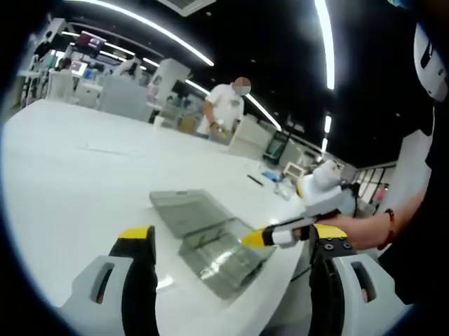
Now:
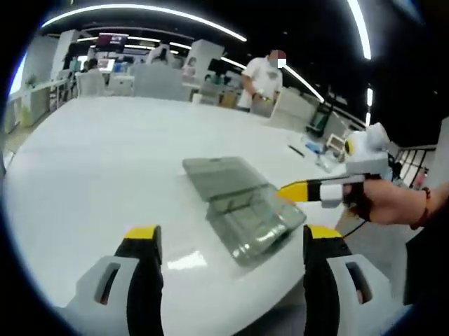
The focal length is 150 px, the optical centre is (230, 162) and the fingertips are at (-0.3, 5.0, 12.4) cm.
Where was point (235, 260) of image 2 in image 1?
[216, 294]
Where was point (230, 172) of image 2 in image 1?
[197, 205]
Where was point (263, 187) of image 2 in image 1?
[230, 221]
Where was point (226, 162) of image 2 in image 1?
[192, 195]
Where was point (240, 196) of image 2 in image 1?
[211, 231]
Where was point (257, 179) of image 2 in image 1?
[224, 214]
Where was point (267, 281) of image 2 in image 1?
[250, 307]
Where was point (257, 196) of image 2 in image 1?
[225, 230]
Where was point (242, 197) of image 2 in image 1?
[212, 231]
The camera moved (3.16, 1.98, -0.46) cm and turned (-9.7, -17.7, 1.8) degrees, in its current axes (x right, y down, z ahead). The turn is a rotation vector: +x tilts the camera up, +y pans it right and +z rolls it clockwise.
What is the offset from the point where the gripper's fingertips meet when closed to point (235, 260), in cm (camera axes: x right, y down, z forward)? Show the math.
Same point in image 1: (216, 294)
Lens distortion: too large to triangulate
Depth ≈ 19.5 cm
Right of the camera ≈ 0.7 cm
Down from the camera ≈ 15.0 cm
From the fingertips = (right, down, depth) - fingertips = (0.7, 15.0, 19.5) - (-0.3, 5.0, 12.4) = (1.0, 10.0, 7.1) cm
Would closing now pinch that exact spot? no
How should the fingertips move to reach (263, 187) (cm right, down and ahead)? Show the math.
Same point in image 1: (230, 221)
Lens distortion: small
Without the rotation = (230, 221) rotated by (9.7, 17.7, -1.8) degrees = (278, 194)
Shift in x = 278 - 263 = 15 px
Pixels from centre = 278 - 230 = 48 px
Depth = (focal length × move right - pixels from centre × move ahead) / shift = (150 × 3.16 - 48 × (-0.46)) / 15 = (474 - (-22.08)) / 15 = 496.08 / 15 = 33.1 cm
Right of the camera ≈ 7.4 cm
Down from the camera ≈ 5.7 cm
From the fingertips = (right, down, depth) - fingertips = (7.4, 5.7, 33.1) - (-0.3, 5.0, 12.4) = (7.7, 0.7, 20.7) cm
Would closing now pinch that exact spot? no
